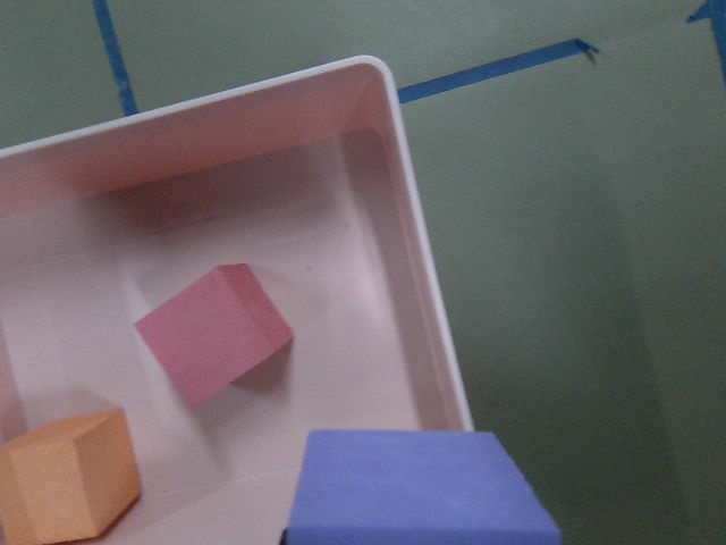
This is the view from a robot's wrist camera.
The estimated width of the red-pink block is 3 inches.
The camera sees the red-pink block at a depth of 12 inches.
